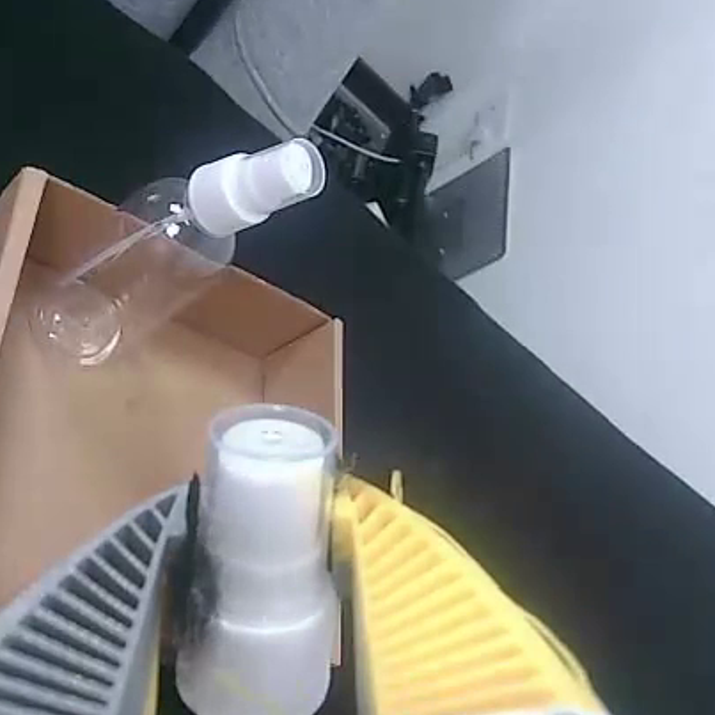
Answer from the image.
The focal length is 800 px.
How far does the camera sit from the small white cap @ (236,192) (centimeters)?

Approximately 24.3 centimeters.

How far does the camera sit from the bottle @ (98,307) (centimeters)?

Approximately 32.2 centimeters.

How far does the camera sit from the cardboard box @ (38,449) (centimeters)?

Approximately 31.4 centimeters.

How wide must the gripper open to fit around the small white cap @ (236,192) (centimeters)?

Approximately 1.9 centimeters.

